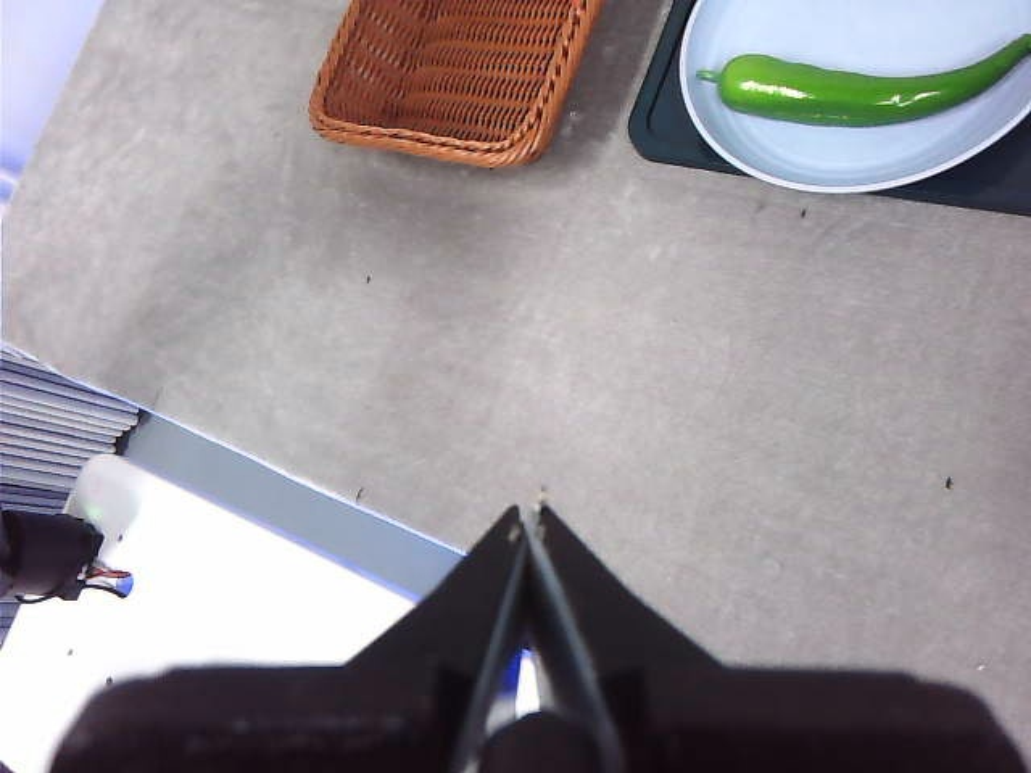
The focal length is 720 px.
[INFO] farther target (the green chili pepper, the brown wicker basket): the brown wicker basket
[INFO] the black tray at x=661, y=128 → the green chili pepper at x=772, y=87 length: 7.8 centimeters
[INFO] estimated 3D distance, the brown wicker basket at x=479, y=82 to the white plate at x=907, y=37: 27.5 centimeters
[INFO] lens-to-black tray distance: 46.3 centimeters
